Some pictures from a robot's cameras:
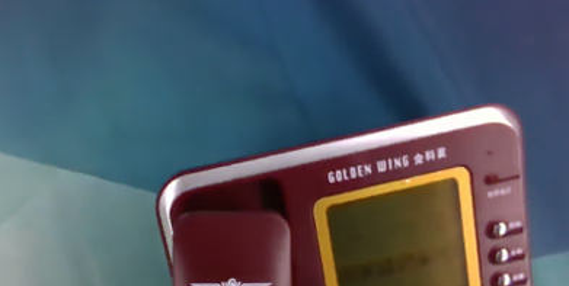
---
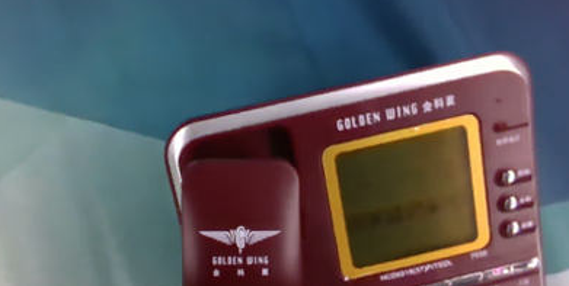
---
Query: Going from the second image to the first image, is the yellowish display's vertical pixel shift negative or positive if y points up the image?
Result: negative
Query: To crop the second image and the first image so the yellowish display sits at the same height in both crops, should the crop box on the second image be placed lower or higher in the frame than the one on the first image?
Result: higher
